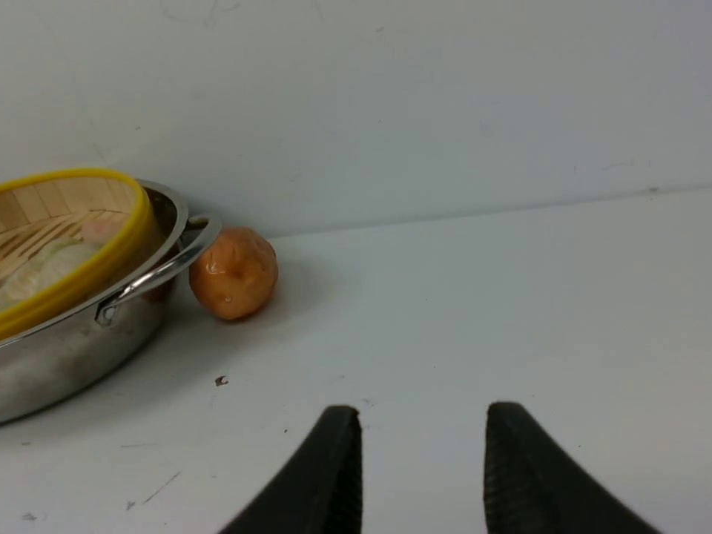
depth at pixel (435, 173) - 57.2 centimetres.
camera depth of pixel (502, 235) - 53.8 centimetres.
pixel (533, 370) observed depth - 38.9 centimetres.
pixel (133, 115) depth - 56.6 centimetres.
pixel (416, 144) camera range - 56.0 centimetres.
greater camera distance (pixel (489, 280), pixel (55, 284)) - Pixel (489, 280).
3D dist pixel (55, 284) to pixel (133, 115) - 20.0 centimetres.
